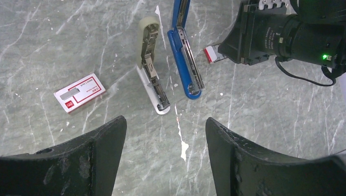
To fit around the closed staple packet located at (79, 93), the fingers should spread 4 cm.
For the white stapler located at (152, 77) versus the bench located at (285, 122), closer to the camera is the white stapler.
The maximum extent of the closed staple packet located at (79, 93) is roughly 7 cm.
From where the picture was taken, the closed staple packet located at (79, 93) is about 28 cm away.
